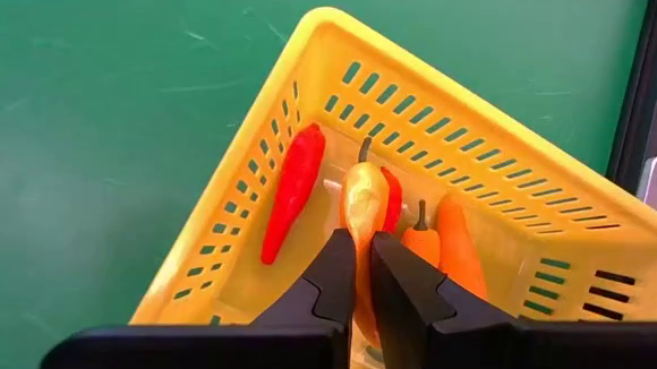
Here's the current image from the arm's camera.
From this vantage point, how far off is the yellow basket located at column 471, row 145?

about 0.125 metres

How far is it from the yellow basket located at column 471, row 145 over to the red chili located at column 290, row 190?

about 0.067 metres

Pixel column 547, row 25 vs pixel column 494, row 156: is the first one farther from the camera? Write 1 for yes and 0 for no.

1

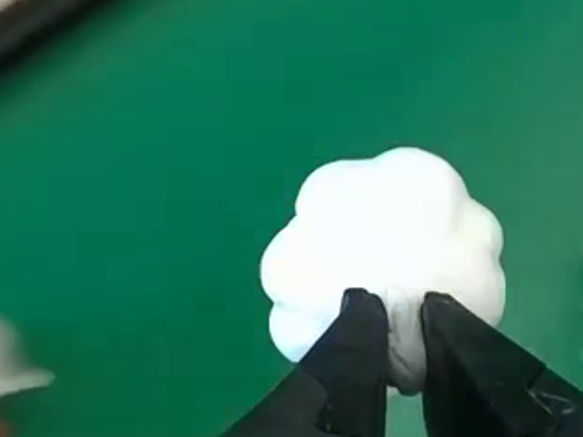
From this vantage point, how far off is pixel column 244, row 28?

about 0.338 metres

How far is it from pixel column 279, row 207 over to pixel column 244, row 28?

about 0.105 metres

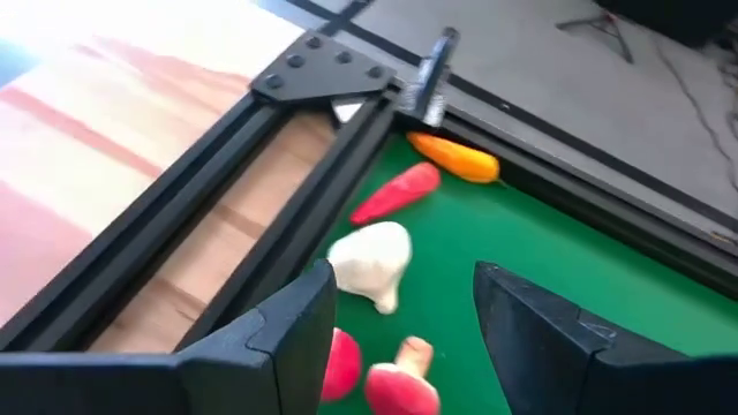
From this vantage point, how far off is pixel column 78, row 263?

about 0.144 metres

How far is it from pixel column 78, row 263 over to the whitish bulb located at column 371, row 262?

about 0.115 metres

